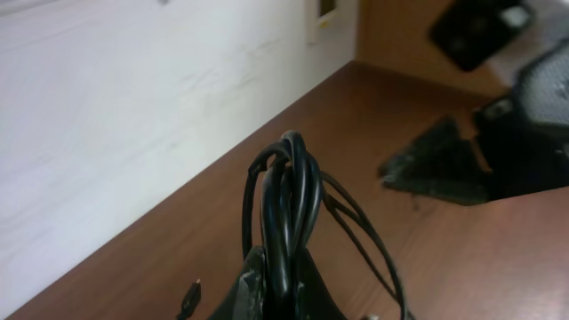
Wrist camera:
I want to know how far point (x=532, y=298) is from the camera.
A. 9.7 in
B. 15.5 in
B
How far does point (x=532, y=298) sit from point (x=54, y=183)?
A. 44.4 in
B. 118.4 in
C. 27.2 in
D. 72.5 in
C
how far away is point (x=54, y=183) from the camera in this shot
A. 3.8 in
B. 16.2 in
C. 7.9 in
B
